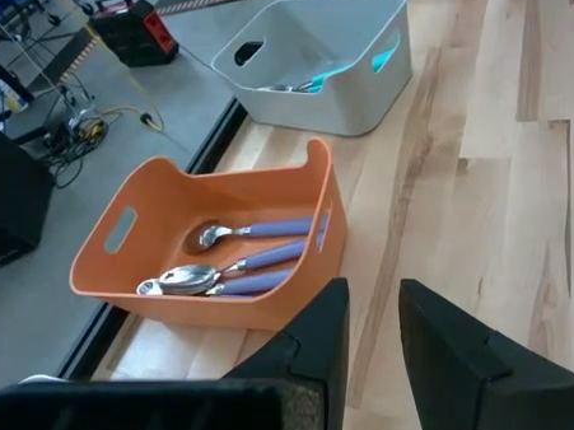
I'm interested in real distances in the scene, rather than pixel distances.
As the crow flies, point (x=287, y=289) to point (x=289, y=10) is 38 centimeters.
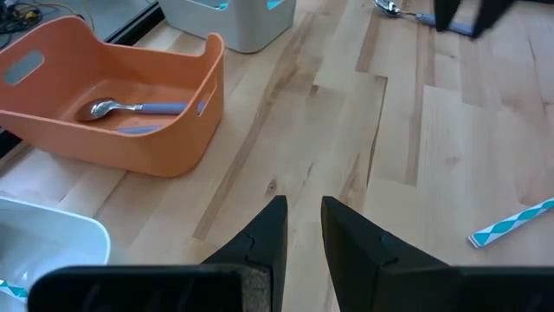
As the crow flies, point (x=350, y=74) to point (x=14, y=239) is 37 centimeters.
